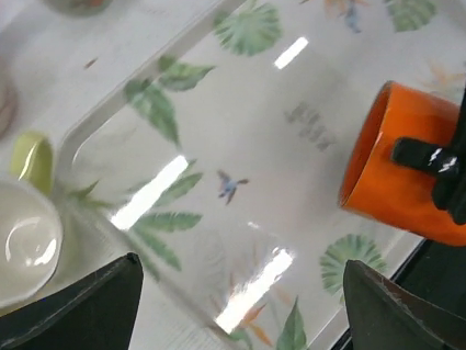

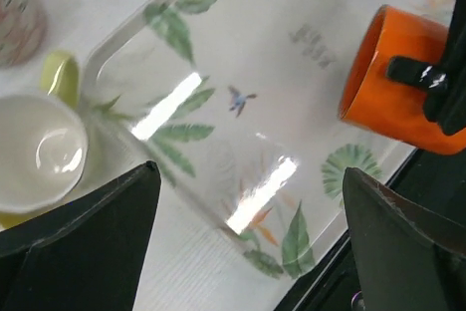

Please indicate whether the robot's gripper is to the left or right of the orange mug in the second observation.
left
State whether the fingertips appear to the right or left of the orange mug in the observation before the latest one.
left
